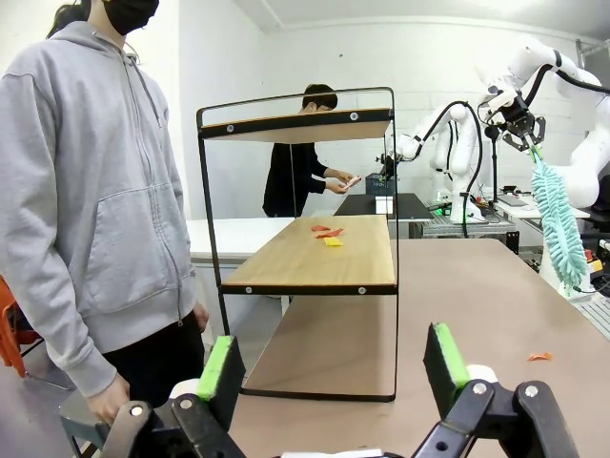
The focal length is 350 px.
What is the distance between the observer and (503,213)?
1974mm

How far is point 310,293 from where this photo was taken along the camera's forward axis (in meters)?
0.368

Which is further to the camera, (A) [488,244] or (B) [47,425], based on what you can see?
(B) [47,425]

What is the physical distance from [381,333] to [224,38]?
2.754 meters

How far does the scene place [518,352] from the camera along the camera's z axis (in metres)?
0.437

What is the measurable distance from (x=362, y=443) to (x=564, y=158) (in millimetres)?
4310

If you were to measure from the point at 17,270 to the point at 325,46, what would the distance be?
12.521 ft

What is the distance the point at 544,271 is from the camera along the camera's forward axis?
88.3 cm

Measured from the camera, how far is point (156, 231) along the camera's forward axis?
579 mm

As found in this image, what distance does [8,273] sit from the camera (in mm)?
326

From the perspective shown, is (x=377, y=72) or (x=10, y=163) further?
(x=377, y=72)

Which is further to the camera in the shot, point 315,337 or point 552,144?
point 552,144

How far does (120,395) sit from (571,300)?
1.120m

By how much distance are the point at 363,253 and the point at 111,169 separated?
402mm

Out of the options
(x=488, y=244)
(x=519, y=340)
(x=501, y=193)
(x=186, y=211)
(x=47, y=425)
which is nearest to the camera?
(x=519, y=340)

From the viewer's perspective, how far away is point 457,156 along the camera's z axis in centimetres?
186.1

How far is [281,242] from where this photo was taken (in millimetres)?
544

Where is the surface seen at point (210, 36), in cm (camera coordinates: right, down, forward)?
(-70.9, -147.9, 223.6)

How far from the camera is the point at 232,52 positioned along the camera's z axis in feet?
8.748

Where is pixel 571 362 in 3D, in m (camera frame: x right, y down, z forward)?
(0.395, 0.189, 0.378)

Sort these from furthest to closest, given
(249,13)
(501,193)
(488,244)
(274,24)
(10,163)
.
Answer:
1. (274,24)
2. (249,13)
3. (501,193)
4. (488,244)
5. (10,163)

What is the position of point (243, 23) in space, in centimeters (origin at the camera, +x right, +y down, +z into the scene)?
(-59.6, -204.7, 289.5)

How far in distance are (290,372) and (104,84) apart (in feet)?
1.761
